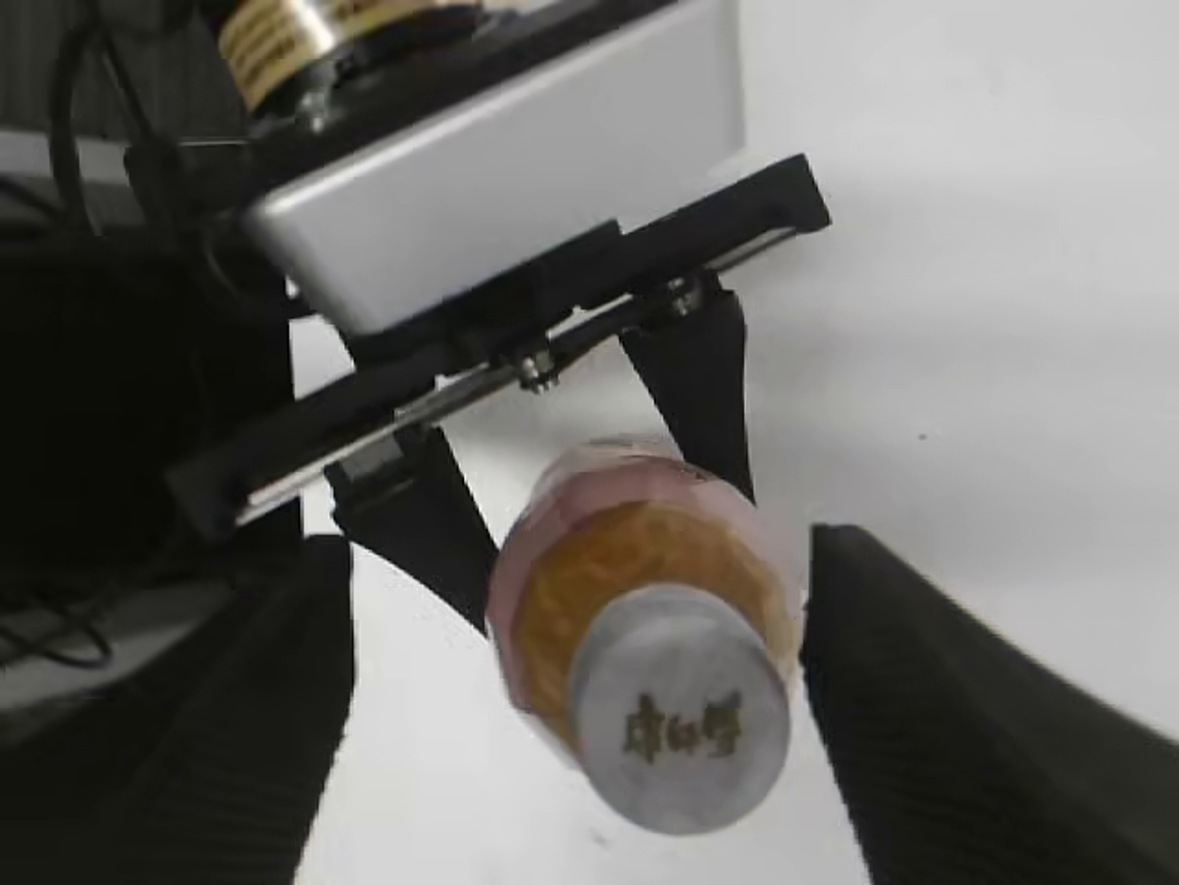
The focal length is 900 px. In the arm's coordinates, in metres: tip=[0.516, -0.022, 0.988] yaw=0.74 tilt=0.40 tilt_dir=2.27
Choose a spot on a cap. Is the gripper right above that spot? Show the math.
Cap: pixel (677, 729)
Going straight down, the gripper lands at: (577, 546)
Error right in the image ≈ 0.011 m
Error up in the image ≈ -0.016 m
Image right, in the arm's axes = (cos(yaw), sin(yaw)) = (cos(0.74), sin(0.74)) = (0.738, 0.674)
Image up, in the arm's axes = (-sin(yaw), cos(yaw)) = (-0.674, 0.738)
Move = error right × image right + error up × image up = 0.011 × (0.738, 0.674) + (-0.016) × (-0.674, 0.738) = (0.019, -0.004) m
New position = tip + move = (0.516, -0.022) + (0.019, -0.004) = (0.535, -0.026) m
Distance to move = √(0.019² + (-0.004)²) = 0.019 m
Lined up (within 0.02 m)? 0.019 < 0.02, so yes
